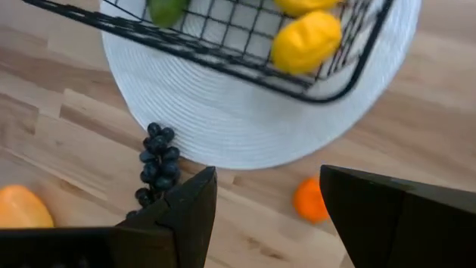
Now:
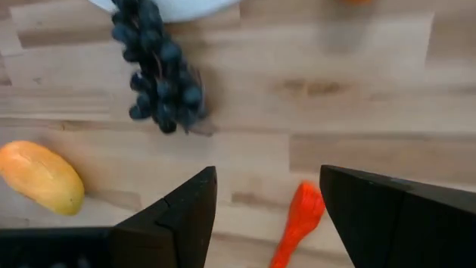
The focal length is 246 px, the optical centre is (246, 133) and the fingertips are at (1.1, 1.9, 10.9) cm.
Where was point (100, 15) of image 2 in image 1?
[136, 130]
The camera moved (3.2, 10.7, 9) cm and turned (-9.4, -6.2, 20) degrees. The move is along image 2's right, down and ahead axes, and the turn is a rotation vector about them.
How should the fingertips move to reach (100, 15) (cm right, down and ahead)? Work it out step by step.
Match in image 1: (136, 130)
Lens distortion: small
Corrected for the turn = (136, 130) rotated by (9.4, 6.2, -20) degrees = (164, 123)
Disparity in y = 123 − 15 = 108 px
Pixels from centre = 123 − 133 = -10 px
Depth = (focal length × move down − pixels from centre × move ahead) ÷ disparity = (246 × 10.7 − (-10) × 9) ÷ 108 = (2632.2 − (-90)) ÷ 108 = 2722.2 ÷ 108 = 25.2 cm
Right of the camera ≈ -15.2 cm
Down from the camera ≈ -12.3 cm
Offset = (right, down, depth) − fingertips = (-15.2, -12.3, 25.2) − (1.1, 1.9, 10.9) = (-16.3, -14.2, 14.3) cm
Between the fingers? no
